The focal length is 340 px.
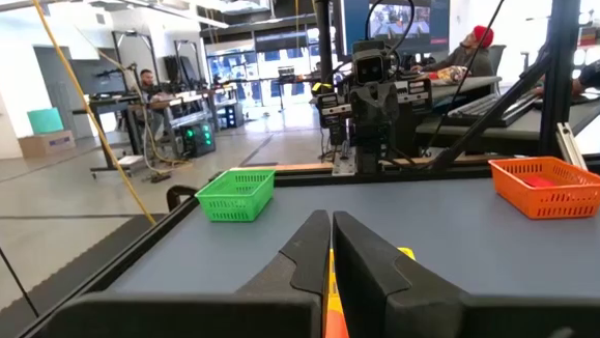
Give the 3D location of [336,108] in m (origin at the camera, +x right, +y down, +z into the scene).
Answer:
(0.061, -0.102, 0.568)

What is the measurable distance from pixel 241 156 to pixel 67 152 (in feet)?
10.594

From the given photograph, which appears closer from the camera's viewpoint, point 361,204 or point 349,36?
point 361,204

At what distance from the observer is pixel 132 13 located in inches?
183.37

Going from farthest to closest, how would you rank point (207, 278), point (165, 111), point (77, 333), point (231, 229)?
point (165, 111) → point (231, 229) → point (207, 278) → point (77, 333)

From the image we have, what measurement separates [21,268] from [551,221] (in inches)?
113.01

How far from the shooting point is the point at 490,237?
0.461 metres

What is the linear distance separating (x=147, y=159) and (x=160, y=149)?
210 millimetres

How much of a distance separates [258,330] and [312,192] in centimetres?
68.8

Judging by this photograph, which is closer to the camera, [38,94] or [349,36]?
[349,36]

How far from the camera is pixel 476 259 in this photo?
417 mm

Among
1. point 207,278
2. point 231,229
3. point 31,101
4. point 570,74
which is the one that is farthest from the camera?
point 31,101

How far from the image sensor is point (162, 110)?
4262 millimetres

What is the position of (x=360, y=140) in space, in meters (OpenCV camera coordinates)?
(0.132, -0.063, 0.742)

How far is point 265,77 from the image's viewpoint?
16.165 feet

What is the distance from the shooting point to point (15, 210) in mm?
3309

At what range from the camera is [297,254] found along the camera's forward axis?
7.5 centimetres

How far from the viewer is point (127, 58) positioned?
4.492 m

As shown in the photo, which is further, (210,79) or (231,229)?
(210,79)

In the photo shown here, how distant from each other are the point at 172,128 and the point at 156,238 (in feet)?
13.058

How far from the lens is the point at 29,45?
15.831 ft

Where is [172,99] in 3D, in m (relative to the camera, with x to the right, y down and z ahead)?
(-1.605, -0.881, 4.219)

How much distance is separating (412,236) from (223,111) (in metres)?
4.768
